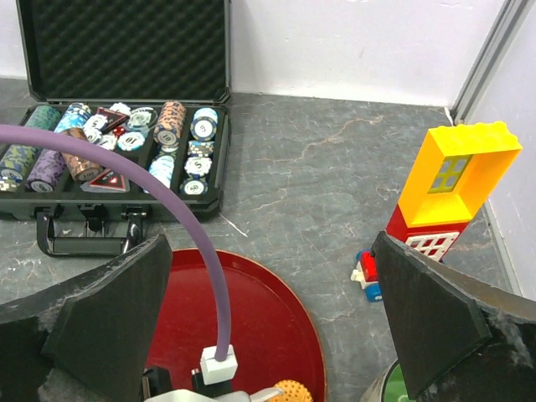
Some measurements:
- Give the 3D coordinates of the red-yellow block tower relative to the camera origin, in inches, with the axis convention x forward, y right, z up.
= (10.8, 5.8, 1.4)
